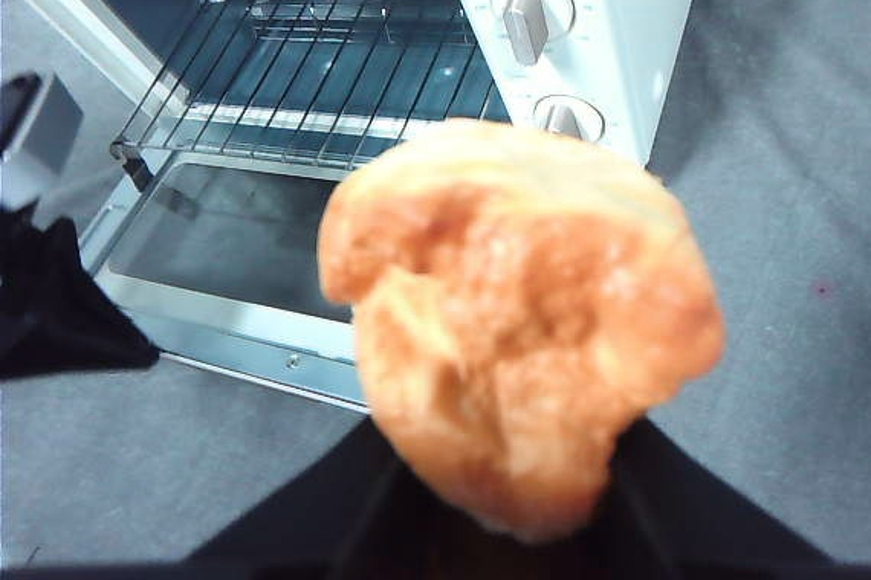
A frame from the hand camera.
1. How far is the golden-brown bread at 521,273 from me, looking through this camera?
2.9 inches
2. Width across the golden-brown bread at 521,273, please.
1.7 inches
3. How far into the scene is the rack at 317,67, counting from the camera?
20.1 inches
